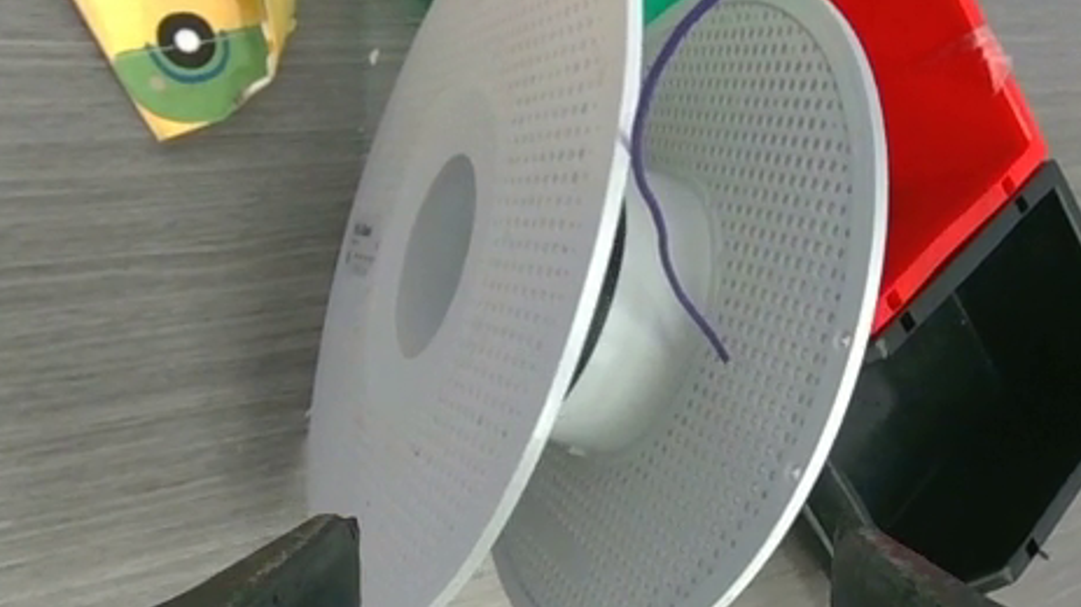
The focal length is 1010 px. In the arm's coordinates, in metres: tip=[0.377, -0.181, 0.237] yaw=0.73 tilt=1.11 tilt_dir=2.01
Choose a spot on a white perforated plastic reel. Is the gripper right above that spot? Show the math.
White perforated plastic reel: pixel (647, 526)
Spot straight below the gripper: (444, 556)
Error right in the image ~ 0.067 m
Error up in the image ~ 0.009 m
Image right, in the arm's axes = (cos(yaw), sin(yaw)) = (cos(0.73), sin(0.73)) = (0.745, 0.667)
Image up, in the arm's axes = (-sin(yaw), cos(yaw)) = (-0.667, 0.745)
Move = error right * image right + error up * image up = 0.067 * (0.745, 0.667) + 0.009 * (-0.667, 0.745) = (0.044, 0.051) m
Target = tip + move = (0.377, -0.181) + (0.044, 0.051) = (0.421, -0.130) m
Distance to move = sqrt(0.044**2 + 0.051**2) = 0.067 m
Lined up (within 0.02 m)? 0.067 >= 0.02, so no
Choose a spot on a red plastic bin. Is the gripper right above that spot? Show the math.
Red plastic bin: pixel (963, 138)
Spot straight below the gripper: (444, 556)
Error right in the image ~ 0.274 m
Error up in the image ~ 0.189 m
Image right, in the arm's axes = (cos(yaw), sin(yaw)) = (cos(0.73), sin(0.73)) = (0.745, 0.667)
Image up, in the arm's axes = (-sin(yaw), cos(yaw)) = (-0.667, 0.745)
Move = error right * image right + error up * image up = 0.274 * (0.745, 0.667) + 0.189 * (-0.667, 0.745) = (0.078, 0.324) m
Target = tip + move = (0.377, -0.181) + (0.078, 0.324) = (0.455, 0.143) m
Distance to move = sqrt(0.078**2 + 0.324**2) = 0.333 m
Lined up (within 0.02 m)? 0.333 >= 0.02, so no
